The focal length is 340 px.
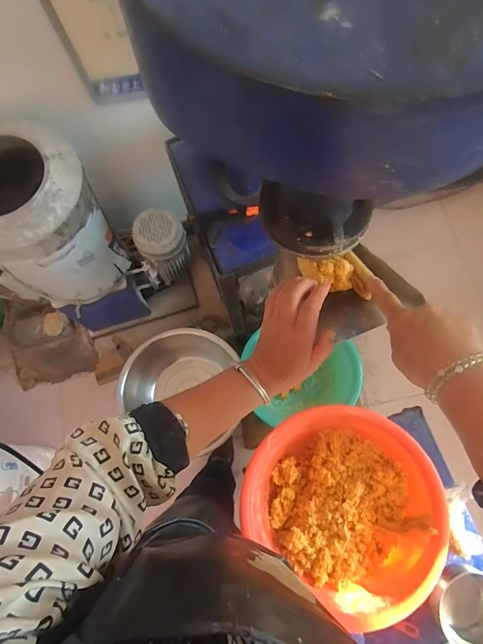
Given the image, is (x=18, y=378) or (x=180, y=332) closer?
(x=180, y=332)

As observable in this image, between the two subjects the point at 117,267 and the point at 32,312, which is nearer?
the point at 117,267

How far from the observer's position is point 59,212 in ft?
2.841

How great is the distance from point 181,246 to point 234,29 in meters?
1.147

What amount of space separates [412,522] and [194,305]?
1.189m

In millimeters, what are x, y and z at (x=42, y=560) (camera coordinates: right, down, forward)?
(-136, 164, 230)

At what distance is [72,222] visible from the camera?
2.961ft

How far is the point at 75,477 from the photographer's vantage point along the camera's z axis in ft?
1.016

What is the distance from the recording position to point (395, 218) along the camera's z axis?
1.772 meters

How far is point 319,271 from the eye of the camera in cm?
43.8

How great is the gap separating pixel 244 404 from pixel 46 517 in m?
0.214

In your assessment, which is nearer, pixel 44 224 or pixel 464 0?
pixel 464 0

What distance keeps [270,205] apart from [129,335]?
1.309 m

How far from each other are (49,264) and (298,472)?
874 millimetres

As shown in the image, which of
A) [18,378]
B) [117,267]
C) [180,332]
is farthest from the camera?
[18,378]

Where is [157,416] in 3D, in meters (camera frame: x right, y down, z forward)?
(-0.093, 0.108, 0.385)

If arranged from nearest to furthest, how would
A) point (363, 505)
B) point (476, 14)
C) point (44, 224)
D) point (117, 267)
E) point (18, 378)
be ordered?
1. point (476, 14)
2. point (363, 505)
3. point (44, 224)
4. point (117, 267)
5. point (18, 378)

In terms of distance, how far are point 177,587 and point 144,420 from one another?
18.5 cm

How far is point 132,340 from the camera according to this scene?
5.301 ft

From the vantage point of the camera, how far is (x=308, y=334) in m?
0.397

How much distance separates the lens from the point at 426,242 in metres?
1.681

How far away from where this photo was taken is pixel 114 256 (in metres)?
1.168

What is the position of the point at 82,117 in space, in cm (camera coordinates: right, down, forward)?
(-51.3, -65.8, 120.0)
